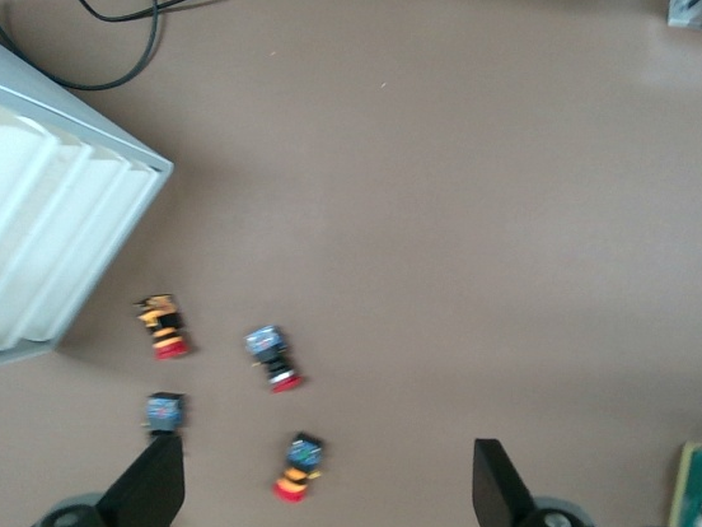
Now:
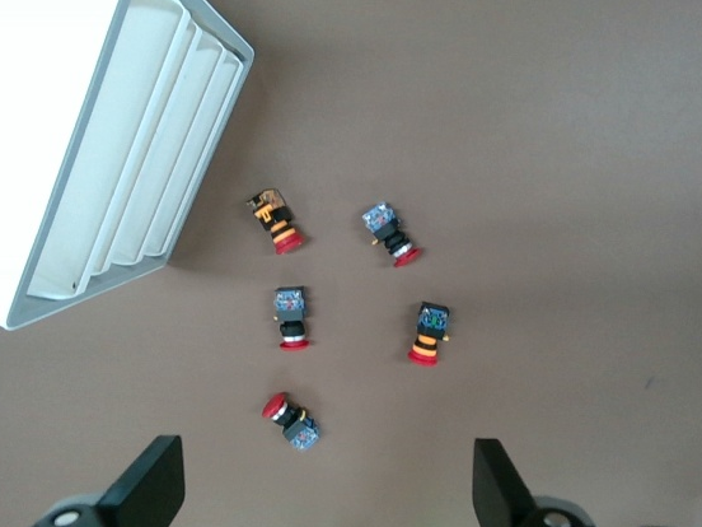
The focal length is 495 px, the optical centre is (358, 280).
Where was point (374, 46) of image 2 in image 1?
[287, 177]
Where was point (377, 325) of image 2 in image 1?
[250, 447]
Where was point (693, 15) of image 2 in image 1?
[591, 198]
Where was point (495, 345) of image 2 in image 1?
[368, 490]
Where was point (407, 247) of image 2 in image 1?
[289, 374]
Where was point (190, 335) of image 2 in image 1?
[61, 424]
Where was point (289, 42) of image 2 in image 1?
[209, 160]
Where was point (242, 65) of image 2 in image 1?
[157, 175]
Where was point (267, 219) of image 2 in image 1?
[152, 324]
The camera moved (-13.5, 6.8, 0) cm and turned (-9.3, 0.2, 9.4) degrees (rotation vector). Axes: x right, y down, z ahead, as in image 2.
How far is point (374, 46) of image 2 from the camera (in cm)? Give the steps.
Same point in image 1: (287, 177)
Lens distortion: small
Corrected for the turn = (287, 177) rotated by (9.3, -0.2, -9.4) degrees = (258, 104)
Disparity in x = 258 - 374 = -116 px
Pixels from centre = 258 - 358 = -100 px
Depth = (focal length × move right - pixels from centre × move ahead) / disparity = (495 × (-13.5) - (-100) × 0) / (-116) = (-6682.5 - 0) / (-116) = -6682.5 / (-116) = 57.6 cm
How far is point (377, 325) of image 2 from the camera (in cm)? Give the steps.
Same point in image 1: (250, 447)
Lens distortion: small
Corrected for the turn = (250, 447) rotated by (9.3, -0.2, -9.4) degrees = (274, 376)
Disparity in x = 274 - 377 = -103 px
Pixels from centre = 274 - 358 = -84 px
Depth = (focal length × move right - pixels from centre × move ahead) / disparity = (495 × (-13.5) - (-84) × 0) / (-103) = (-6682.5 - 0) / (-103) = -6682.5 / (-103) = 64.9 cm
